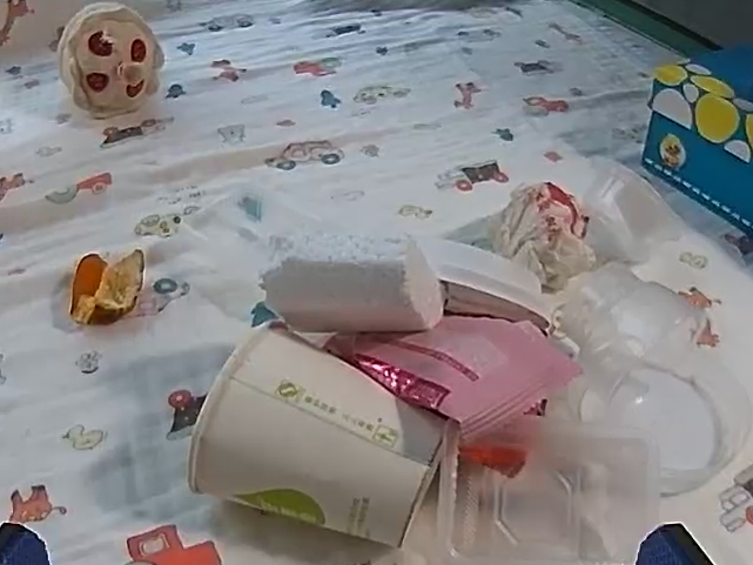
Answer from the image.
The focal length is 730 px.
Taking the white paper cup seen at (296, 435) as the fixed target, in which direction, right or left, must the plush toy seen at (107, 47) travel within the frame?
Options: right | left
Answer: right
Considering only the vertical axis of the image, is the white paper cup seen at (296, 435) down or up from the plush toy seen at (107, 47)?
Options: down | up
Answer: down
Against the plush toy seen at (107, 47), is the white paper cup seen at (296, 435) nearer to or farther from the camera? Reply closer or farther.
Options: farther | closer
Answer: closer
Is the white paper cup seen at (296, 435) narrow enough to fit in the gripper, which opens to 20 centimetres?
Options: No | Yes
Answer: Yes
